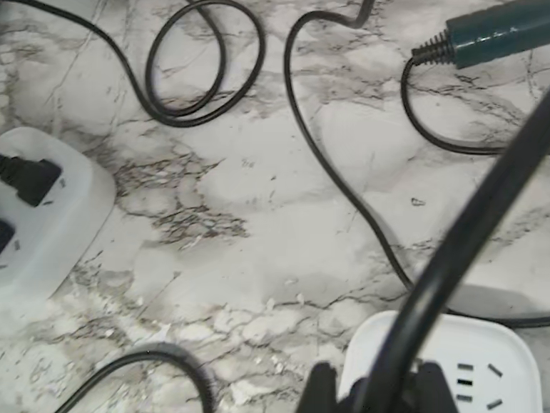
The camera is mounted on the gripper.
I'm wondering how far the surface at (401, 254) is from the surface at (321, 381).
0.217 metres
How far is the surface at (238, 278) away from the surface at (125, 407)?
0.090 metres
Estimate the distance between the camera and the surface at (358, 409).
0.083 metres
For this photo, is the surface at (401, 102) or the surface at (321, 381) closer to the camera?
the surface at (321, 381)
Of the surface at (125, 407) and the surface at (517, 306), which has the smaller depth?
the surface at (517, 306)
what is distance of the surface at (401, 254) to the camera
0.296 metres
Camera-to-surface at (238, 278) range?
0.329 metres
